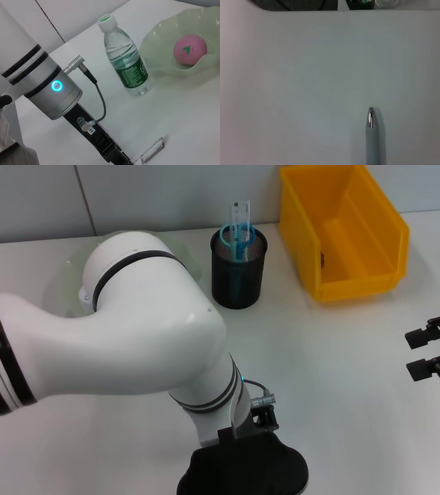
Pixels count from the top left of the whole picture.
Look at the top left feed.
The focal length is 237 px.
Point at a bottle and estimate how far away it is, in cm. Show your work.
Pixel: (125, 59)
Edges: (103, 15), (143, 94)
Apparent size = √((143 − 103)² + (94 − 15)²) = 89 px
Real size ≈ 18.3 cm
Depth = focal length × real size ÷ apparent size = 237 × 18.3 ÷ 89 = 48.7 cm
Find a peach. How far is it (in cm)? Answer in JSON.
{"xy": [190, 49], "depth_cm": 48.4}
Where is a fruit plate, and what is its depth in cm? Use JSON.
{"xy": [157, 31], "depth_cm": 57.8}
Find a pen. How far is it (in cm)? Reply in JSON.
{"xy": [151, 151], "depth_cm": 40.0}
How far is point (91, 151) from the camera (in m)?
0.460
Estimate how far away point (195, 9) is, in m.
0.571
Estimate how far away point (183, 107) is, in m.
0.447
